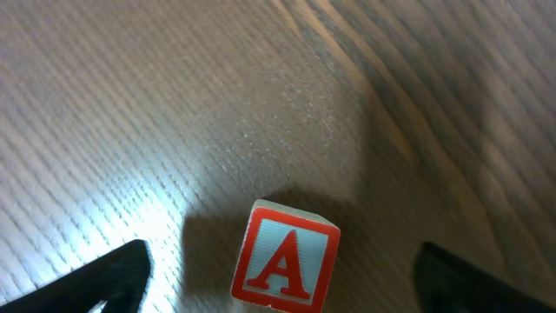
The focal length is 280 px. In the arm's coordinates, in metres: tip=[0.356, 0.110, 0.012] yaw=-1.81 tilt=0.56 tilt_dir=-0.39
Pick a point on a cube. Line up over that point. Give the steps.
Cube: at (282, 275)
Where the gripper would land: (277, 256)
Gap right in the image ≈ 0.001 m
Gap up in the image ≈ -0.005 m
Image right, in the arm's axes = (cos(yaw), sin(yaw)) = (cos(-1.81), sin(-1.81)) = (-0.237, -0.972)
Image up, in the arm's axes = (-sin(yaw), cos(yaw)) = (0.972, -0.237)
Move = gap right × image right + gap up × image up = 0.001 × (-0.237, -0.972) + (-0.005) × (0.972, -0.237) = (-0.005, 0.000) m
Goal = tip + move = (0.356, 0.110) + (-0.005, 0.000) = (0.351, 0.110) m
Distance to move = √((-0.005)² + 0.000²) = 0.005 m
Lined up already (within 0.02 m)? 0.005 < 0.02, so yes
